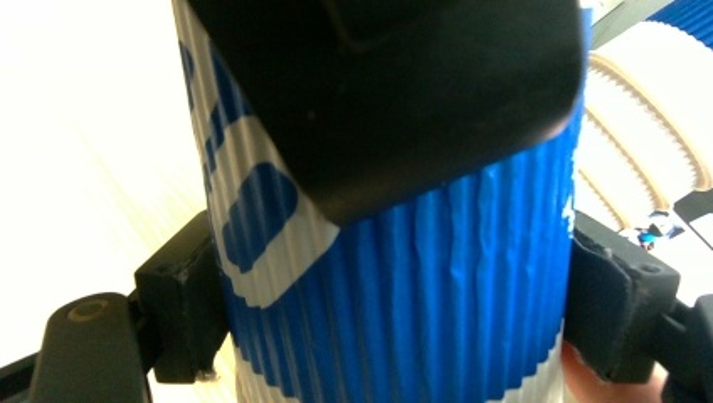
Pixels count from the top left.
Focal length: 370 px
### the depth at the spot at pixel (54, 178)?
Approximately 17.3cm

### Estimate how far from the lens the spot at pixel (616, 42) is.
Approximately 15.6cm

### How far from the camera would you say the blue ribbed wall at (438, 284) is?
Approximately 5.3cm

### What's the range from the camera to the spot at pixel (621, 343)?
Approximately 6.5cm

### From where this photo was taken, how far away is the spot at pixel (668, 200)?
Approximately 14.8cm

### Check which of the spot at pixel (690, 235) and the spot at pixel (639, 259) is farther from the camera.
The spot at pixel (690, 235)

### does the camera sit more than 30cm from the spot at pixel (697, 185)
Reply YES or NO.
NO

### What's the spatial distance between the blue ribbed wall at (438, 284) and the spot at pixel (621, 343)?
Approximately 4.1cm

